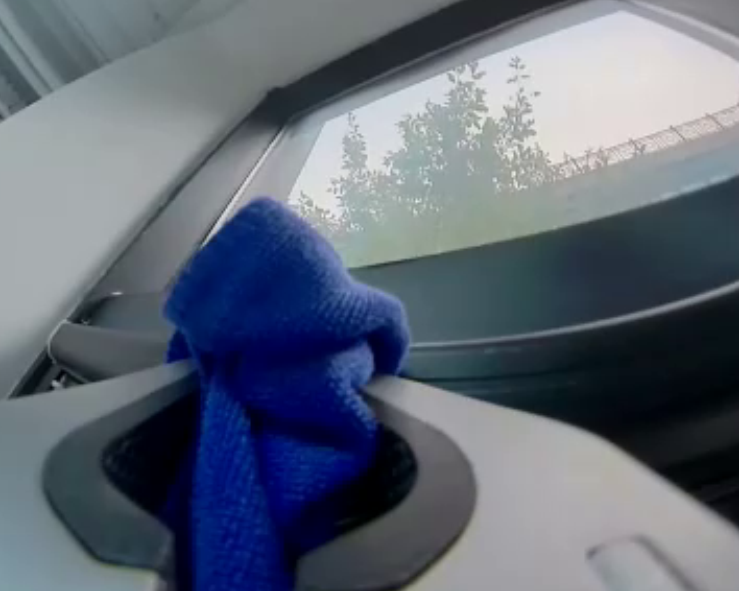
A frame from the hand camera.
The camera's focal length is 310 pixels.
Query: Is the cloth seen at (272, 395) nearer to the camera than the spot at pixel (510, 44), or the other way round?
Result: cloth seen at (272, 395)
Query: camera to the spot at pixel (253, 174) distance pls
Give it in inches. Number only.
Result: 25.0
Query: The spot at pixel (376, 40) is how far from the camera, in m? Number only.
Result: 0.664
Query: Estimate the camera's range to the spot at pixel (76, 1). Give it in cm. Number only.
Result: 57.6
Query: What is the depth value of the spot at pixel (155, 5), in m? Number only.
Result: 0.684
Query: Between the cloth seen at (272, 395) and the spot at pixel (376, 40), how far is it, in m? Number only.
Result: 0.890
